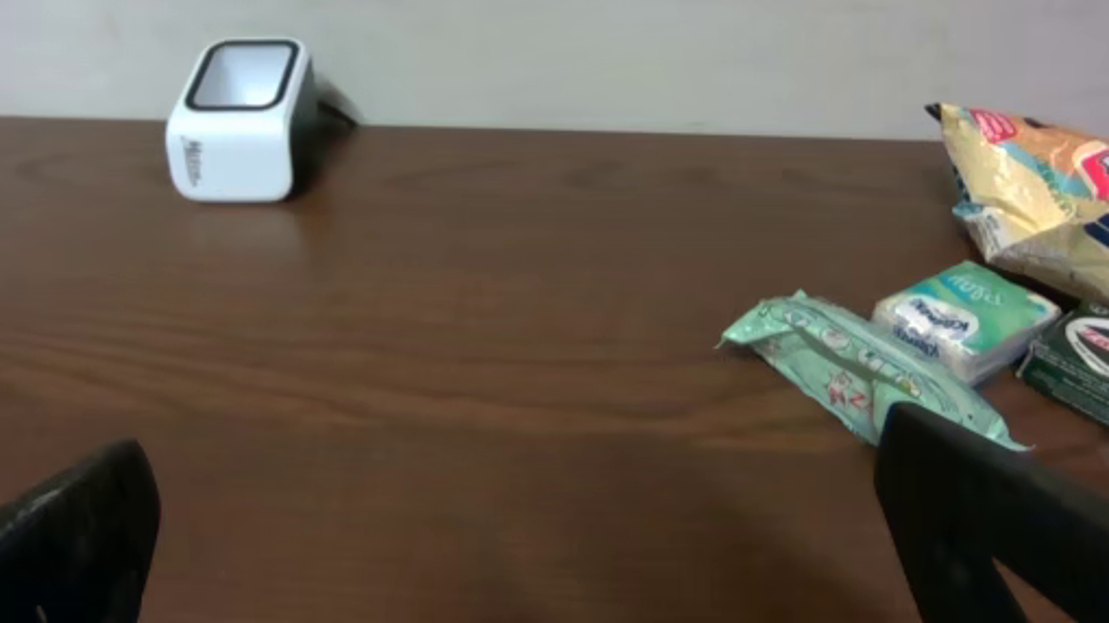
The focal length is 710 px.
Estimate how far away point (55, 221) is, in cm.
48.8
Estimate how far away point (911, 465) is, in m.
0.08
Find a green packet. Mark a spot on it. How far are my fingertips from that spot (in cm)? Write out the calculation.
Where the fingertips would meet: pixel (495, 487), depth: about 9.5 cm
Green packet: pixel (855, 369), depth: about 29.9 cm
Forward = object depth - fingertip depth = 29.9 - 9.5 = 20.4 cm
Right of the fingertips: about 15.2 cm
Down from the fingertips: about 2.5 cm
Straight-line distance = sqrt(forward^2 + right^2 + down^2) = sqrt(20.4^2 + 15.2^2 + 2.5^2) = 25.6 cm
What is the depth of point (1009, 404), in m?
0.33
